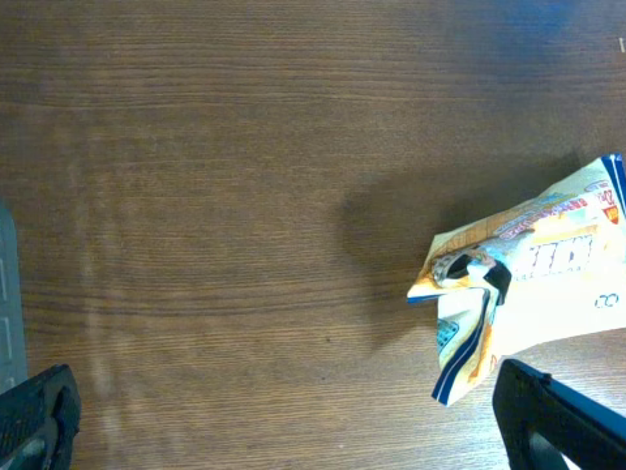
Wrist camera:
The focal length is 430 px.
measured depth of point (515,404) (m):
0.088
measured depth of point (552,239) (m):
0.294
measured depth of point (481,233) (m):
0.304
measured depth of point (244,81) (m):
0.338
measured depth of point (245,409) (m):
0.309
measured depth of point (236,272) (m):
0.320
